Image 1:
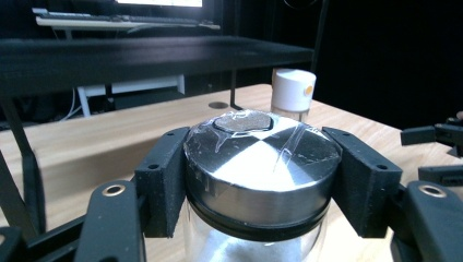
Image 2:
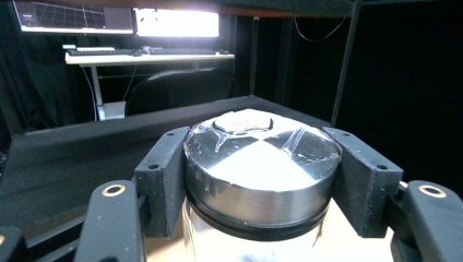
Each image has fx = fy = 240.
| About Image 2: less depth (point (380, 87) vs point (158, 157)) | Point (158, 157) |
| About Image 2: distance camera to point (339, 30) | 124.0 cm |
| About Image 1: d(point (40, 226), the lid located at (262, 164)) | 27.7 cm |
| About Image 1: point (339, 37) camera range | 122.2 cm |
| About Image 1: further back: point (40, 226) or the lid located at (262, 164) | Point (40, 226) |
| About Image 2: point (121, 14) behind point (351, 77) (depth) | 43.7 cm |
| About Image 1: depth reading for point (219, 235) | 7.9 cm |
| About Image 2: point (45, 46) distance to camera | 163.6 cm |
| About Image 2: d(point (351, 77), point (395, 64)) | 20.9 cm |
